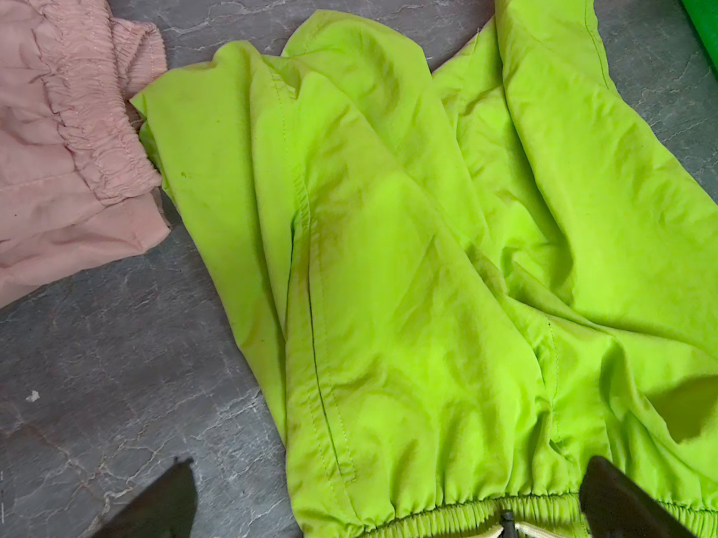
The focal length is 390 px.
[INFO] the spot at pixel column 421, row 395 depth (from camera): 0.255 m
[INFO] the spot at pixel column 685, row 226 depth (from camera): 0.282 m
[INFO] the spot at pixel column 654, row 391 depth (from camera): 0.257 m
